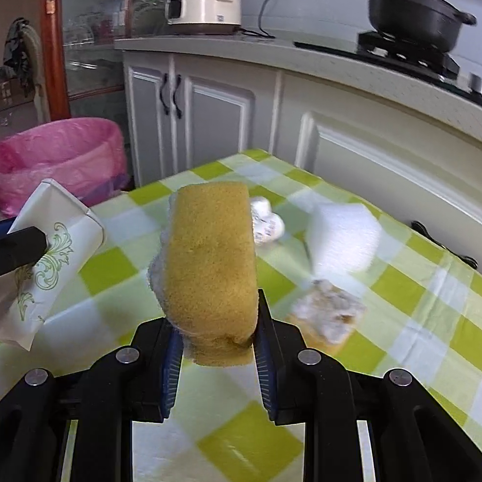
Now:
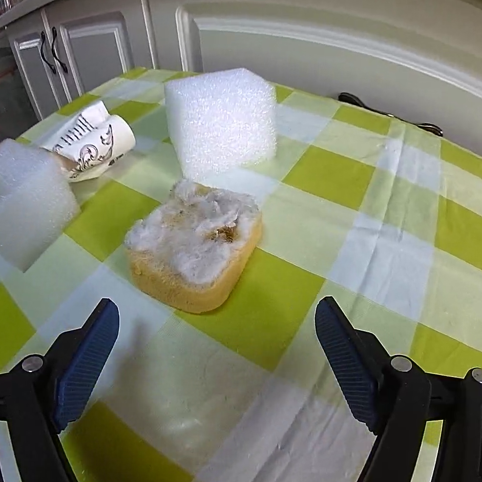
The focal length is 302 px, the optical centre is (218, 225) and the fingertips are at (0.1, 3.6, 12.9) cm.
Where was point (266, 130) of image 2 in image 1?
[369, 253]
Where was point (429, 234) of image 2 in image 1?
[447, 339]
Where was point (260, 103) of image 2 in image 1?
[372, 238]
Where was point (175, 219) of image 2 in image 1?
[318, 303]
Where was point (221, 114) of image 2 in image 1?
[350, 241]
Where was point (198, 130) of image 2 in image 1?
[334, 247]
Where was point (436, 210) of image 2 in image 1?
[456, 324]
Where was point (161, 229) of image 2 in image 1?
[312, 308]
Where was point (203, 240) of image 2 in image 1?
[333, 319]
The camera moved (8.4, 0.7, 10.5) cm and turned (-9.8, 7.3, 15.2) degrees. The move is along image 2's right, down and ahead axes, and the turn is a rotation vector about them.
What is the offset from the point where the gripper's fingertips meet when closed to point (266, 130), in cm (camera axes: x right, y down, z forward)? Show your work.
Same point in image 1: (369, 253)
Lens distortion: too large to triangulate
Estimated depth ≈ 19.5 cm
Right of the camera ≈ 3.3 cm
Down from the camera ≈ -6.4 cm
Offset = (right, down, depth) - fingertips = (3.3, -6.4, 19.5) - (0.1, 3.6, 12.9) = (3.2, -10.0, 6.6) cm
Would closing now pinch that exact spot? no
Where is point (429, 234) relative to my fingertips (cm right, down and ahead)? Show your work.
Same point in image 1: (447, 339)
Lens distortion: too large to triangulate
Estimated depth ≈ 15.8 cm
Right of the camera ≈ 13.4 cm
Down from the camera ≈ 0.6 cm
Offset = (right, down, depth) - fingertips = (13.4, 0.6, 15.8) - (0.1, 3.6, 12.9) = (13.3, -3.0, 2.9) cm
Would closing now pinch that exact spot? no
